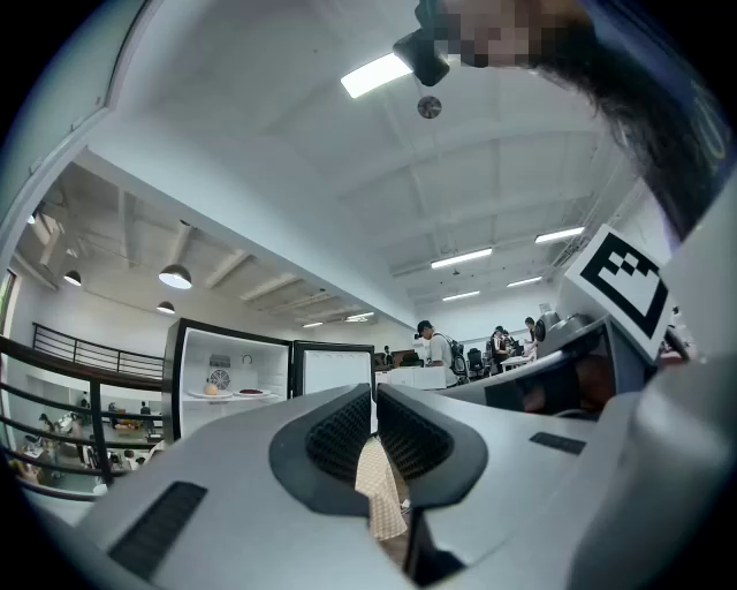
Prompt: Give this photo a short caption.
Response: Gripper view of a busy indoor workspace

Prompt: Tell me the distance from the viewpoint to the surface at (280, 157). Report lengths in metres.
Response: 1.74

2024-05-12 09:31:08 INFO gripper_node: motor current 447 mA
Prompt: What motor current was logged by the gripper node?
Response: 447 mA

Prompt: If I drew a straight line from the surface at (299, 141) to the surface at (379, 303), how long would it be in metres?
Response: 3.19

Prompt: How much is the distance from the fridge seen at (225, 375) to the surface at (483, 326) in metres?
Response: 6.70

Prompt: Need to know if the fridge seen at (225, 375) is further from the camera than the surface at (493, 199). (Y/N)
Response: N

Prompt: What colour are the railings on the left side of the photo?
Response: The railings are black.

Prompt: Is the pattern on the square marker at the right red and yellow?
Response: No, it's black and white.

